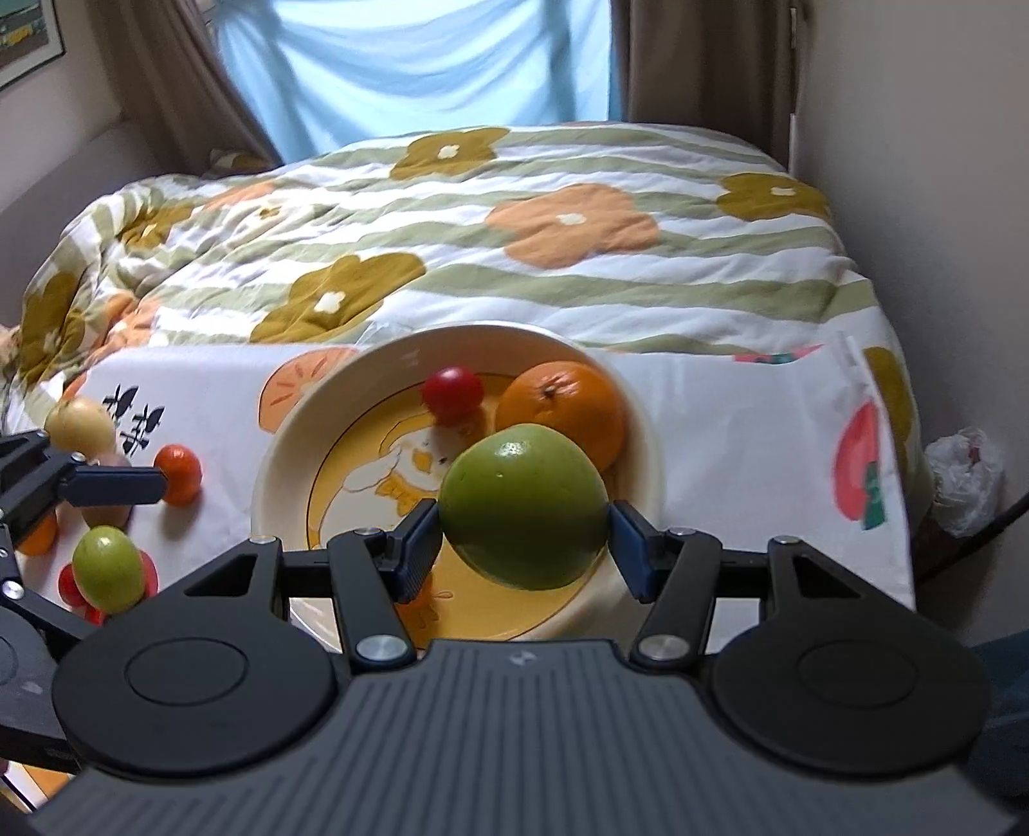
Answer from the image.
Operator: How far do you reckon the flowered quilt at column 612, row 236 is from the small red fruit at column 451, row 393 in inches? Format: JSON
Robot: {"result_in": 22.0}
Operator: gripper aperture needed for the small red fruit at column 451, row 393 in inches? Format: JSON
Robot: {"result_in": 1.2}
Operator: What's the z-distance of the flowered quilt at column 612, row 236 from the camera in inches? Format: JSON
Robot: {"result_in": 28.4}
Operator: Give me the width of the green apple at column 523, row 500, please. I need it in inches. Format: JSON
Robot: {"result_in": 1.8}
Operator: Depth to the green apple at column 523, row 500, please. I need it in inches. Format: JSON
Robot: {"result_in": 4.8}
Operator: I'd like the distance from the camera to the small red fruit at column 451, row 393. I need it in inches. Format: JSON
Robot: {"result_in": 10.1}
